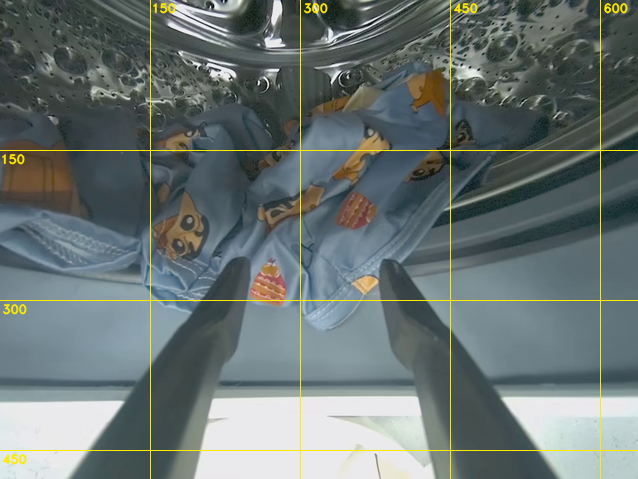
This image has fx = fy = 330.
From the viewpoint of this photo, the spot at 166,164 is 19.1 cm away.
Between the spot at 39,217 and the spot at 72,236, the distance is 1.6 cm.
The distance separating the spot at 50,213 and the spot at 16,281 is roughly 4.5 cm.
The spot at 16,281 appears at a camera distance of 16.4 cm.
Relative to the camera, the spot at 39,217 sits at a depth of 15.1 cm.
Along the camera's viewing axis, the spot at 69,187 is 16.2 cm out.
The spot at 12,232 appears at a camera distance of 15.1 cm.
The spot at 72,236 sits 16.1 cm from the camera.
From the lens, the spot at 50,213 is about 15.2 cm away.
